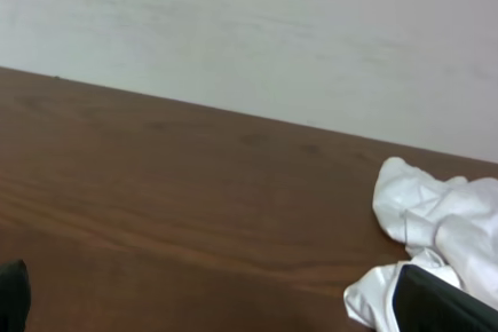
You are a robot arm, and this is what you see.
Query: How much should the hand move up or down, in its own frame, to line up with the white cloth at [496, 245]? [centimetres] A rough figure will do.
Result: Down 16 cm.
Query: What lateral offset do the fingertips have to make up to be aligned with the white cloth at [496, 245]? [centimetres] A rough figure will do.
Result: Right 28 cm.
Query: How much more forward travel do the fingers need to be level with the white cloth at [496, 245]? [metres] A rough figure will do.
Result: 0.22 m.
